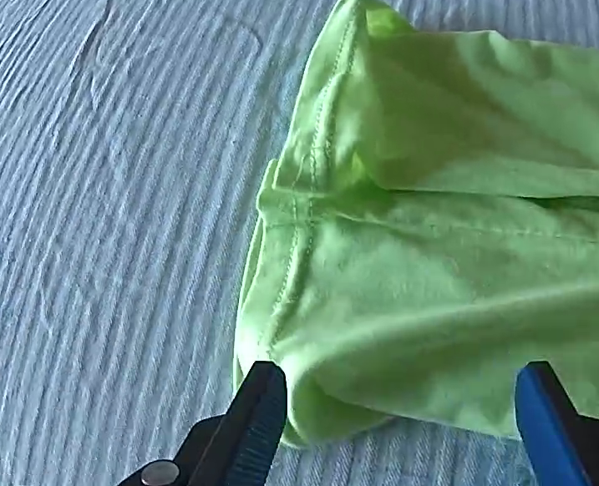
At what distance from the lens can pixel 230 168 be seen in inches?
8.52

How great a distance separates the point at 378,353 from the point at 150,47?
0.673 ft

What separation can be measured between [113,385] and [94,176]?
0.097 metres

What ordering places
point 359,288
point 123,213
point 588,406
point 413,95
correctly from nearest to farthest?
point 588,406 → point 359,288 → point 413,95 → point 123,213

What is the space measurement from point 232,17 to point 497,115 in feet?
0.494

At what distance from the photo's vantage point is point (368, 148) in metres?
0.179

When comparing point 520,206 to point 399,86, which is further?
point 399,86

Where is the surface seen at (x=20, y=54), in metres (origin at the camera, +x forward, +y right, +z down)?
(0.284, -0.187, -0.118)

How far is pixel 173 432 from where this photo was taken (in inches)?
6.97

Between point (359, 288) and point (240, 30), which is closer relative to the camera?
point (359, 288)

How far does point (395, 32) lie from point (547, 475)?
18.8 cm

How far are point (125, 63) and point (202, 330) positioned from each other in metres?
0.156

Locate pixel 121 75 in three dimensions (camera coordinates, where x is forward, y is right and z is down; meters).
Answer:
(0.253, -0.097, -0.087)

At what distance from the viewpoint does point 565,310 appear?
5.89 inches

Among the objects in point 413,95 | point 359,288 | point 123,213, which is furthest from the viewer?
point 123,213

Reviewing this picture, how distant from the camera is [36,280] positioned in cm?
21.3

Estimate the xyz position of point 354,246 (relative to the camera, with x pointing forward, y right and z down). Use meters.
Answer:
(0.180, 0.019, 0.001)

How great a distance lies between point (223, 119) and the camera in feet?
0.747

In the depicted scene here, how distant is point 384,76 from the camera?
196 mm

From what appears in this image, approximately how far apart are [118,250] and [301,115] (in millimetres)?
95

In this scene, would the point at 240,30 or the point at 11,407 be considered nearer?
the point at 11,407

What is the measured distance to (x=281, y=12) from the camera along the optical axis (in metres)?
0.252

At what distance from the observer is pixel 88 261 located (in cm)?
21.1
